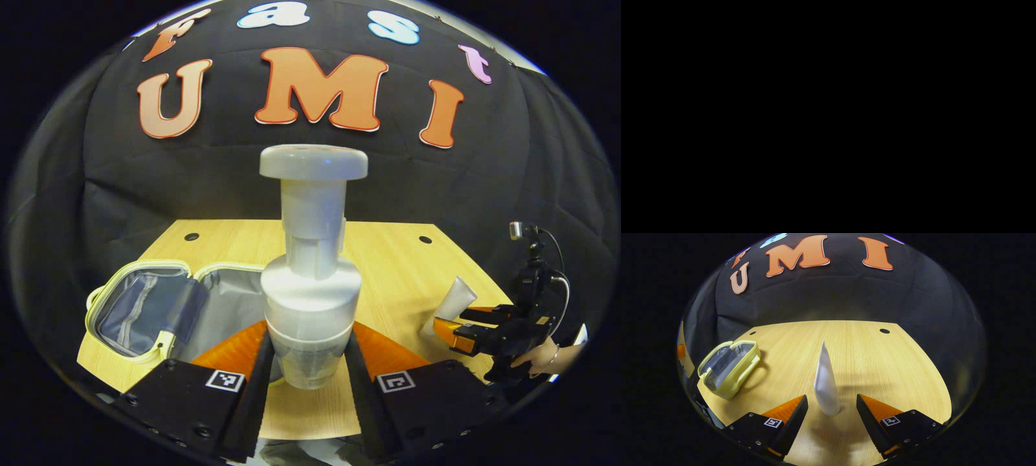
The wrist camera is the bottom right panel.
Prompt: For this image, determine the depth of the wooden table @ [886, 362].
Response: Around 0.30 m.

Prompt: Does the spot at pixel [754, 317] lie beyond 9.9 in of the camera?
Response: Yes.

